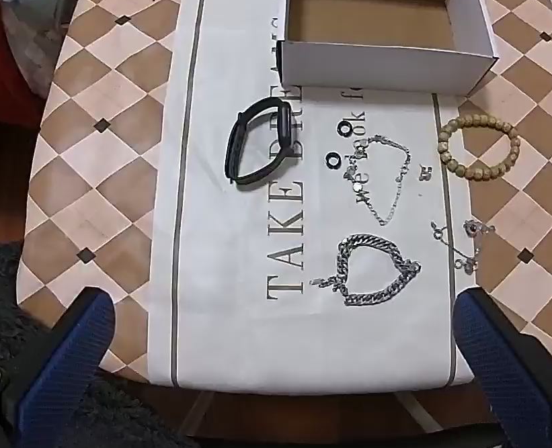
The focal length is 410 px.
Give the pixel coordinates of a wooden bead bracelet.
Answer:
(480,148)

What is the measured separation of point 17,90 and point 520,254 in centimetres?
68.0

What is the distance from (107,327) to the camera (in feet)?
0.352

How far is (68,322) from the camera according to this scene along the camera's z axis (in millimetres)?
90

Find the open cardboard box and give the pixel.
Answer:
(386, 64)

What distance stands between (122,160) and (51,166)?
75mm

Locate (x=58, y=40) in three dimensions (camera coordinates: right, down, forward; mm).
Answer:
(-290, -233, 450)

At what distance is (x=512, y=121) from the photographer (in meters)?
0.344

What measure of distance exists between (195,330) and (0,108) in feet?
1.818

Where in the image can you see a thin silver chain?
(386, 178)

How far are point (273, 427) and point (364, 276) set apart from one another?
531 mm

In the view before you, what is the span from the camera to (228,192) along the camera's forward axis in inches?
13.32

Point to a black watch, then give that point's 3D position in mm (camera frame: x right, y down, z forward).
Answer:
(261, 144), at (-12, -67, 345)

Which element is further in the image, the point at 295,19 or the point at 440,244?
the point at 295,19

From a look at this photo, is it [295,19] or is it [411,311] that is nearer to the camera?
[411,311]

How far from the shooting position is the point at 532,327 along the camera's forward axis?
310mm

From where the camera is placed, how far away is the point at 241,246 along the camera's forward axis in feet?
1.084

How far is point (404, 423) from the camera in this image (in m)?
0.712

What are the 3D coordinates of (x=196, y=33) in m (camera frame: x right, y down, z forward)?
(-0.079, -0.185, 0.368)

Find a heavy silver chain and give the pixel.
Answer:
[372,269]

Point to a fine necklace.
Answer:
(463, 245)

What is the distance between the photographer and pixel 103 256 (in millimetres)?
331

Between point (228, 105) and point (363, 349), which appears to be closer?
point (363, 349)
